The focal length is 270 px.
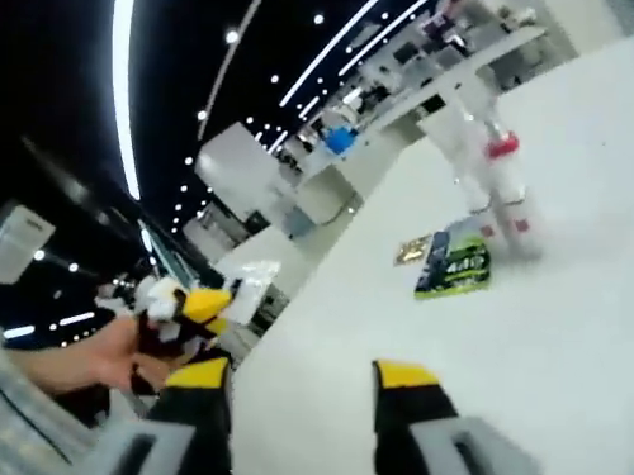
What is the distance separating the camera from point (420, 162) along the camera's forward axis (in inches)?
30.33

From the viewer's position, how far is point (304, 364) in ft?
1.305

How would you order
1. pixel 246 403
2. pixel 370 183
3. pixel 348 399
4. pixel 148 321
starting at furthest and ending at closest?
1. pixel 370 183
2. pixel 246 403
3. pixel 348 399
4. pixel 148 321

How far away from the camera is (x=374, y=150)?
259.1 cm

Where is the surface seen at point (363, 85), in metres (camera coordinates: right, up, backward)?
(0.998, 3.166, -4.831)

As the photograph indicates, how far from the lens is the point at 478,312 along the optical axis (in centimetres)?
24.3

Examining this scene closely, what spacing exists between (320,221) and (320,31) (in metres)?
3.450

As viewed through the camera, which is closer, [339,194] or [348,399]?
[348,399]

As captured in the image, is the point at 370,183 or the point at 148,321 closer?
the point at 148,321

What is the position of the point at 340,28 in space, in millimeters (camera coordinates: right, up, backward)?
(505, 3940, -3842)

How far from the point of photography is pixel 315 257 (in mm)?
3167

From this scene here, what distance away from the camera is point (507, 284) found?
0.236 m

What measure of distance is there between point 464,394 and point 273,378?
339 millimetres

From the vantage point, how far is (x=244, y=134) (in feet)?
15.119

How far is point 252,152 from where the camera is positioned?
461.7 cm

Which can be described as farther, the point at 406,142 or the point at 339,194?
the point at 339,194

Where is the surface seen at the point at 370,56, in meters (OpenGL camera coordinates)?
(1.217, 3.919, -4.690)

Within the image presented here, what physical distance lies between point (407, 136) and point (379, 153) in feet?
1.524

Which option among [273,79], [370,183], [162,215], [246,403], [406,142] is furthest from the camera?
[162,215]

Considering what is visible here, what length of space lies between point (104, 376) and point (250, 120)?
18.680 feet

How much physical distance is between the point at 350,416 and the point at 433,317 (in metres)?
0.152

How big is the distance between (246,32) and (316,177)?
7.701 feet

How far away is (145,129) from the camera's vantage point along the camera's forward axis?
285.4cm
